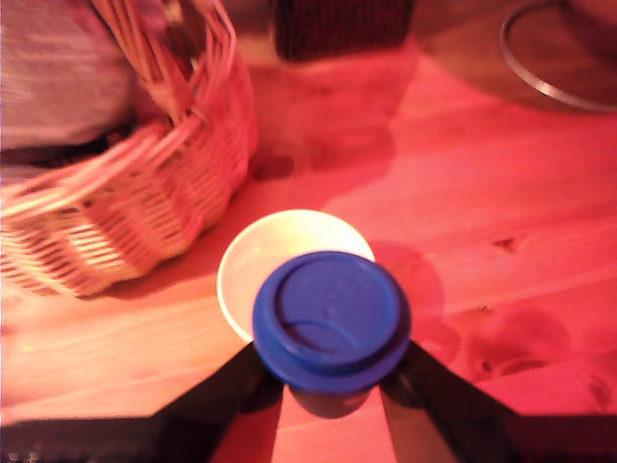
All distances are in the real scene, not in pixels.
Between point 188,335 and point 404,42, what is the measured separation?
1.131ft

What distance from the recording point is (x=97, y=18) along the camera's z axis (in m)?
0.178

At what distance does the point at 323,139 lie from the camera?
37.9 cm

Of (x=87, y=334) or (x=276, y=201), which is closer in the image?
(x=87, y=334)

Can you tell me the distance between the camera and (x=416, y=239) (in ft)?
1.069

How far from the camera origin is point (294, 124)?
1.274 ft

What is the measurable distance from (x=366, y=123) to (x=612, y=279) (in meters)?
0.222

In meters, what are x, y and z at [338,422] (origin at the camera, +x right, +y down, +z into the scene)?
(0.018, 0.113, 0.259)

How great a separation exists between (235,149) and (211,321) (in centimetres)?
11.5

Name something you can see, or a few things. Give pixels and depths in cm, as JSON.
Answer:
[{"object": "dark blue coffee capsule", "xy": [333, 319], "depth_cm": 9.1}, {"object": "wicker basket", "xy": [146, 193], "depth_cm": 23.3}, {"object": "coffee cup", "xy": [258, 263], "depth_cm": 25.5}]

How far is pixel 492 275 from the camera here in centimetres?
31.1

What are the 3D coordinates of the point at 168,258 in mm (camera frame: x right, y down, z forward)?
(-94, 18, 298)

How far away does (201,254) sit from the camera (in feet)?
1.047

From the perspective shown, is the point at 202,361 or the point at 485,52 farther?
the point at 485,52

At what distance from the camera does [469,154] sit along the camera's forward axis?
0.370m

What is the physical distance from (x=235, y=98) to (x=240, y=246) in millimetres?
97

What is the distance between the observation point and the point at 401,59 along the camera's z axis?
0.435 meters

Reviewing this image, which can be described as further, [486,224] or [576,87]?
[576,87]
